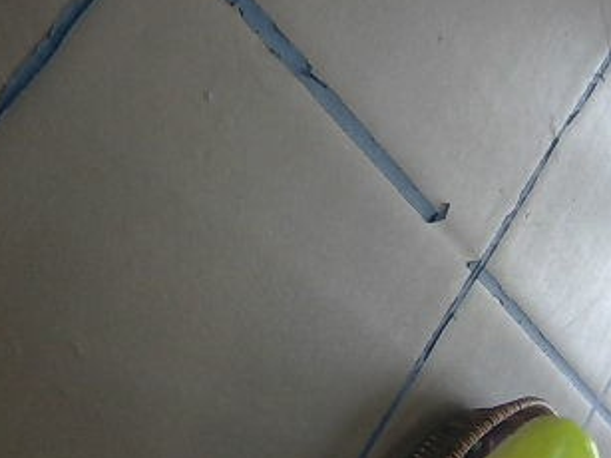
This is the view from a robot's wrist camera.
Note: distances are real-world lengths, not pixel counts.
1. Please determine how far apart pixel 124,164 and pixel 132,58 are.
Around 46 millimeters, point to point.
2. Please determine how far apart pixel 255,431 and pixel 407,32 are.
Around 239 millimeters, point to point.
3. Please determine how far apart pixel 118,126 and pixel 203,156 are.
Around 51 millimeters, point to point.
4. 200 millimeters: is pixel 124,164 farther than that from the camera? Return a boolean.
True
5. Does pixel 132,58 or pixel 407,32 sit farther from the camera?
Pixel 407,32.
